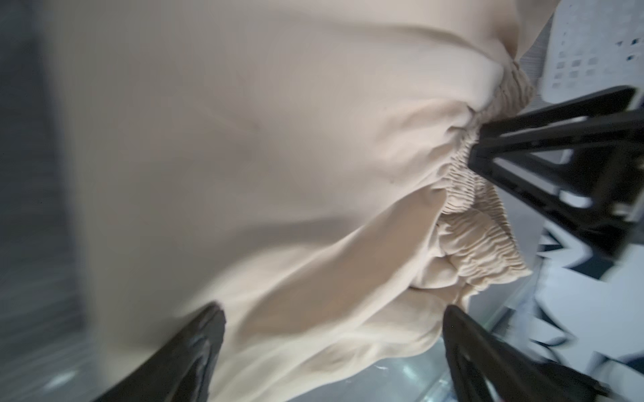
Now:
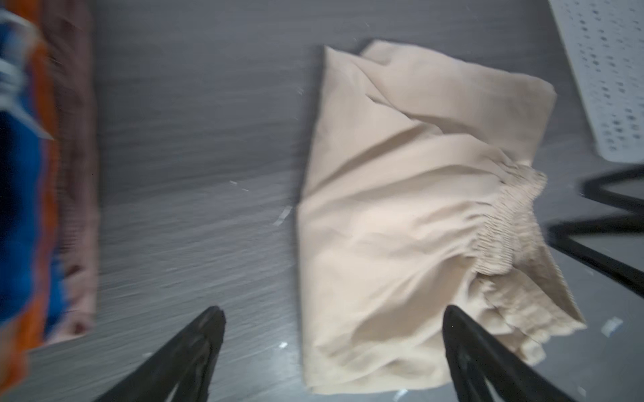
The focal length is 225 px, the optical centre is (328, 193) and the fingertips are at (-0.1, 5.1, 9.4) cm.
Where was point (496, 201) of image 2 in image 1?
[484, 107]
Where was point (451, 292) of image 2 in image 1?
[414, 245]
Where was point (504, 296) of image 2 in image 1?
[461, 242]
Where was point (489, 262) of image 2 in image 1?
[456, 197]
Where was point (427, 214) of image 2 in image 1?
[404, 114]
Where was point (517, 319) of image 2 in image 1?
[467, 269]
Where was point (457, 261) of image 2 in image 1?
[423, 195]
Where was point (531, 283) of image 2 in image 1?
[495, 226]
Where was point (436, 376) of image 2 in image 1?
[368, 356]
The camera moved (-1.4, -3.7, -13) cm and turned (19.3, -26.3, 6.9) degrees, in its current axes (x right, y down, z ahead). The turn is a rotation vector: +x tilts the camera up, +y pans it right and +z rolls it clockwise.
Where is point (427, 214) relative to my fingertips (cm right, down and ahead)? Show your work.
Match in image 1: (404, 114)
Lens distortion: small
Without the rotation = (404, 114) rotated by (-19.3, 26.3, -6.9) degrees = (530, 165)
Shift in x = 530 - 427 = 103 px
Pixels from centre = 530 - 328 = 202 px
Depth = (focal length * move right - pixels from centre * move ahead) / shift = (225 * (-1.4) - 202 * (-13)) / 103 = (-315 - (-2626)) / 103 = 2311 / 103 = 22.4 cm
Right of the camera = (x - centre x) * depth / focal length = (427 - 328) * 22.4 / 225 = 9.9 cm
Down from the camera = (y - centre y) * depth / focal length = (214 - 193) * 22.4 / 225 = 2.1 cm
From the fingertips = (right, down, depth) - fingertips = (9.9, 2.1, 22.4) - (-0.1, 5.1, 9.4) = (10.0, -3.0, 13.0) cm
Between the fingers? no
